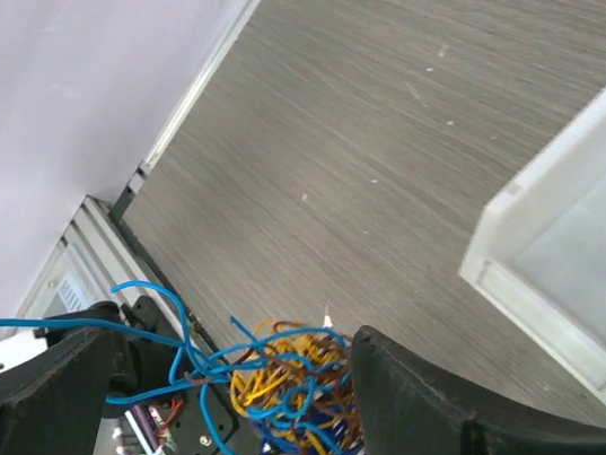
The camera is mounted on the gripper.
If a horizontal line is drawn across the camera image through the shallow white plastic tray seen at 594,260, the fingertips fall below it.
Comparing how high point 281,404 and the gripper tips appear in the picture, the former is lower.
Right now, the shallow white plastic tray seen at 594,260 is 27.9 cm from the gripper tips.
